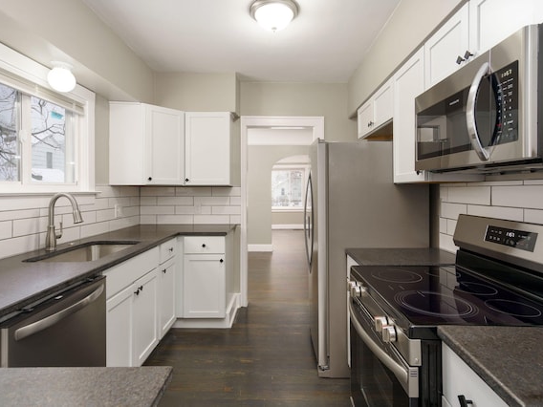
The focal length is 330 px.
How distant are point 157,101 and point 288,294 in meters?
2.59

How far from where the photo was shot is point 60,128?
7.83ft

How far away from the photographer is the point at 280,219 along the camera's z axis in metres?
10.3

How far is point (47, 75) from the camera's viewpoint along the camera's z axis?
2051mm

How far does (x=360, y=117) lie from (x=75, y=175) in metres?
2.51

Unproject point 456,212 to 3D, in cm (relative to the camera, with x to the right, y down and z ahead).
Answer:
(110, 5, 194)

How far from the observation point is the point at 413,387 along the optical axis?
0.96 meters

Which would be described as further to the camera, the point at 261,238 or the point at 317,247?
the point at 261,238

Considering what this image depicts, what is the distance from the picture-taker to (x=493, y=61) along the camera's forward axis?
107 centimetres

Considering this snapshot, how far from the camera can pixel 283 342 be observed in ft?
8.79

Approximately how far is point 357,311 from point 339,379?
3.04 feet

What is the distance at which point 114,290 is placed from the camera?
1.81 m

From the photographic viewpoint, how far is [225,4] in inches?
82.7

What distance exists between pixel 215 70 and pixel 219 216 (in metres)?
1.47

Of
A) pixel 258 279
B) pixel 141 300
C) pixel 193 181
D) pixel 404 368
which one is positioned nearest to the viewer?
pixel 404 368

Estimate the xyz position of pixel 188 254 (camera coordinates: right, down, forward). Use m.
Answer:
(-0.74, 0.46, 2.90)

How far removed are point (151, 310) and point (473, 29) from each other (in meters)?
2.47

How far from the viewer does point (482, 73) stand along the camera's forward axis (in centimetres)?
105

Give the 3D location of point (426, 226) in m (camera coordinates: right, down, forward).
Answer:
(1.03, 0.16, 2.17)

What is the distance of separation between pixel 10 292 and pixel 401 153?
2.03 meters

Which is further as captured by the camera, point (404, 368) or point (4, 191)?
point (4, 191)

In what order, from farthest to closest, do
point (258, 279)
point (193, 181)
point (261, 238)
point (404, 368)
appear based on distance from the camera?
1. point (261, 238)
2. point (258, 279)
3. point (193, 181)
4. point (404, 368)

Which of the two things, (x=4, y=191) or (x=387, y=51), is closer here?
(x=4, y=191)
